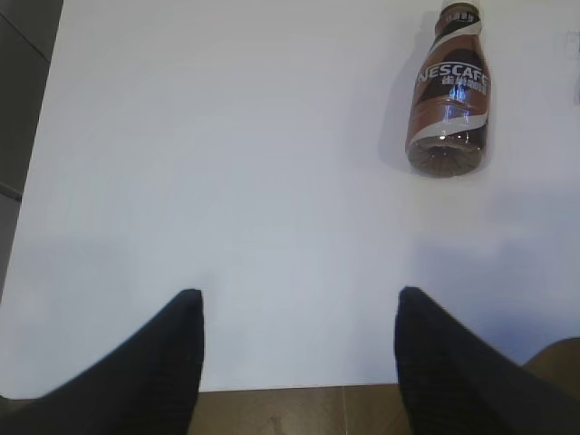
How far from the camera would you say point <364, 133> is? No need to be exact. about 394 millimetres
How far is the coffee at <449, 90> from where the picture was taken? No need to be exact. about 330 millimetres
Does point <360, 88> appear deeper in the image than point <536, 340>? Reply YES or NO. YES
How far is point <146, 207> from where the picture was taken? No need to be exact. about 401 millimetres
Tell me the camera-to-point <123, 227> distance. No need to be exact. about 398 millimetres
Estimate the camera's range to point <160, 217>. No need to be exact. about 395 millimetres
